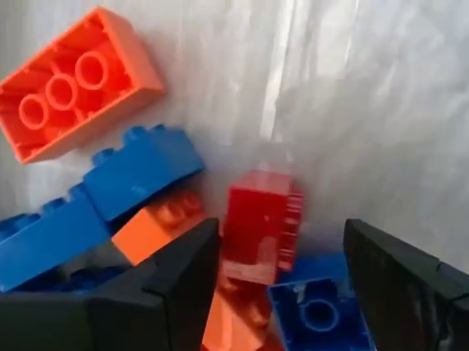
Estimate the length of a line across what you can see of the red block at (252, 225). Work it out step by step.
True size ≈ 2.4 cm
Edge pixels: (224, 221), (297, 232)
Size in the image = √((297 − 224)² + (232 − 221)²) = 74 px
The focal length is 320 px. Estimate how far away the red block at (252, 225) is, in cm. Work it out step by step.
Distance from the camera = focal length × true size / size in the image = 320 × 2.4 / 74 = 10.4 cm
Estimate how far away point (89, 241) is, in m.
0.117
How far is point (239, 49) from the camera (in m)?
0.124
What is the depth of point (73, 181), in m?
0.155
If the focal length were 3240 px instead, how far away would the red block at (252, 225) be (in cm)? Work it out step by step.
Distance from the camera = focal length × true size / size in the image = 3240 × 2.4 / 74 = 105.1 cm
